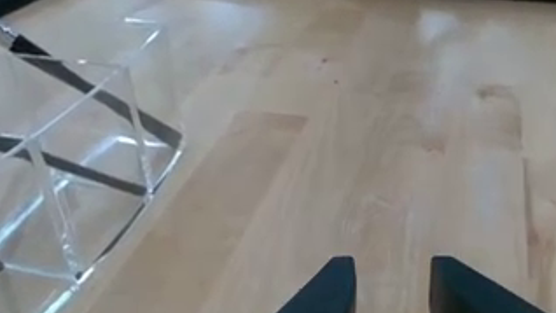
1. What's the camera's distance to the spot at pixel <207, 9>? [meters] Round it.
0.58
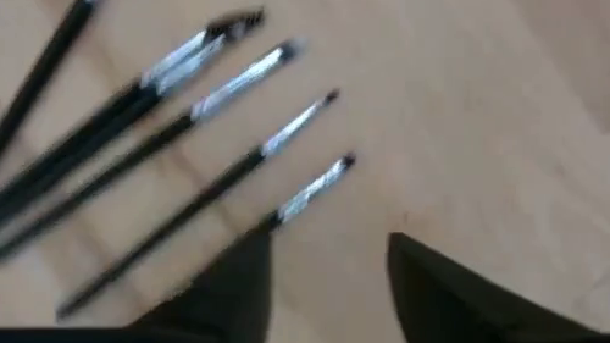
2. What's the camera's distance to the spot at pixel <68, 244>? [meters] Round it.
0.15
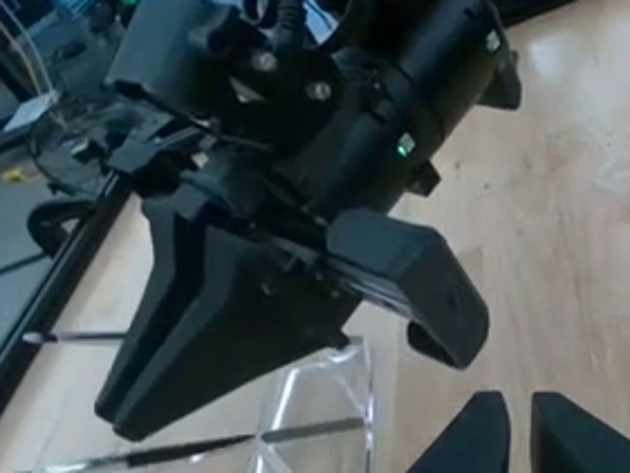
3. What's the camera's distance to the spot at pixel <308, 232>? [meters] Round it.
0.25
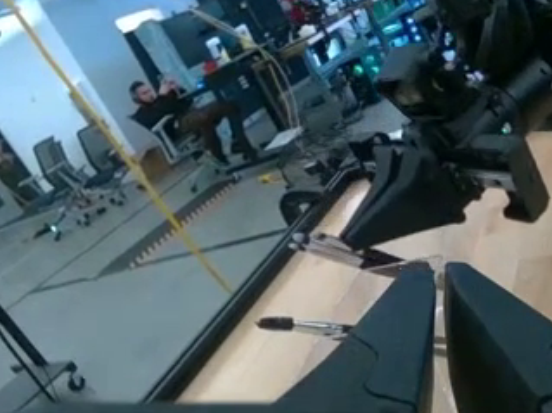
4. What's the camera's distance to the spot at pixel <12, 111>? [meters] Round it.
5.58
